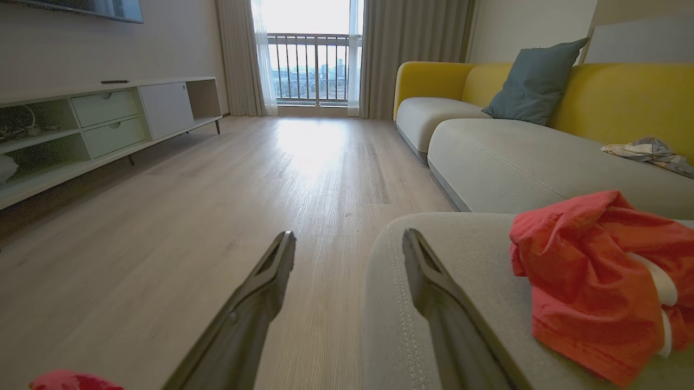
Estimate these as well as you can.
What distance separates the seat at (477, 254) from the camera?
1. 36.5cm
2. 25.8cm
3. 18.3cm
1.
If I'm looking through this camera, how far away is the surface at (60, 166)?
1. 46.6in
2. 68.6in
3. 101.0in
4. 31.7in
1.
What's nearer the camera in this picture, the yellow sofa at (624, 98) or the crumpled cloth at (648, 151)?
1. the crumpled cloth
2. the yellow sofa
1.
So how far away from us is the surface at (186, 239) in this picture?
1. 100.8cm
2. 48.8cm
1.
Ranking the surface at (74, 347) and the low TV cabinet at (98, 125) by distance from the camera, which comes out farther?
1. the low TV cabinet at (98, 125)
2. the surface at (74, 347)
1.
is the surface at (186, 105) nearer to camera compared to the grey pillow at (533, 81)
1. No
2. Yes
1.
